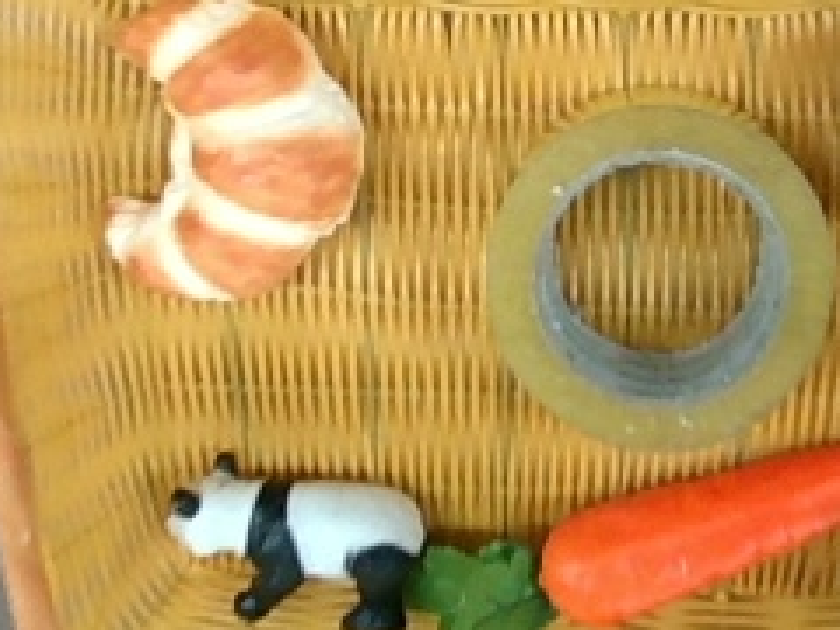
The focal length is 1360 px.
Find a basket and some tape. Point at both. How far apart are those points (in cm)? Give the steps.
Basket: at (470, 12), depth ≈ 45.3 cm
Tape: at (635, 397), depth ≈ 44.2 cm
Offset in the image plane ≈ 13.9 cm
Depth offset = 45.3 − 44.2 = 1.1 cm
Straight-line distance = √(offset in the image plane² + depth offset²) = √(13.9² + 1.1²) = 13.9 cm
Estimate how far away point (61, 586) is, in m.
0.456
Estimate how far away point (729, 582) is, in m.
0.511
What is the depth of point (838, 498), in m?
0.475
